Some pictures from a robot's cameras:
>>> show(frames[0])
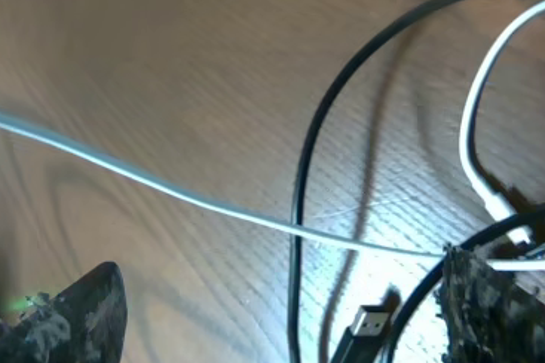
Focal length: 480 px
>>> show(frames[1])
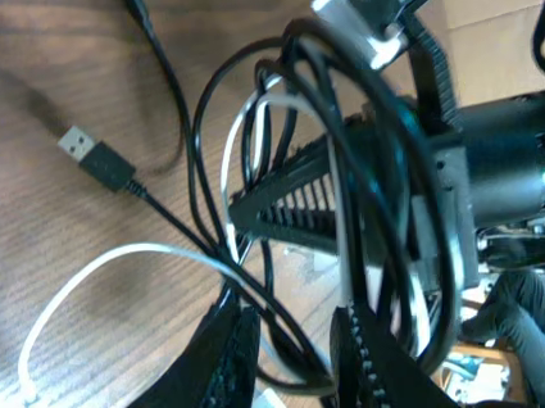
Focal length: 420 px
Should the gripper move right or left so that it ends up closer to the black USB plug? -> left
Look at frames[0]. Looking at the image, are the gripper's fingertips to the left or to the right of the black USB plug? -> left
